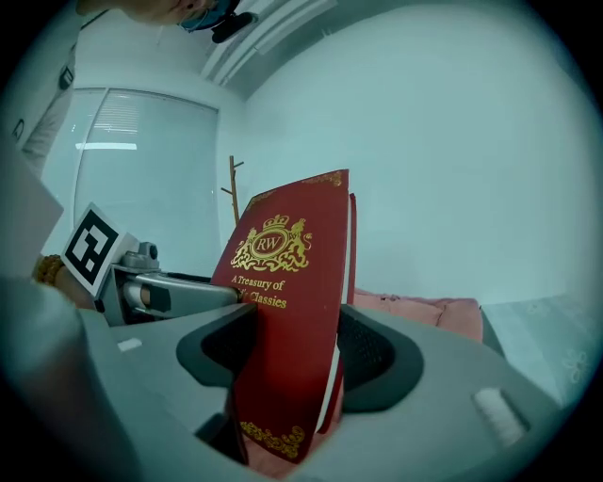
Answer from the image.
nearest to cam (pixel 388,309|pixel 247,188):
Pixel 388,309.
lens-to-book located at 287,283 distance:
0.102 metres.
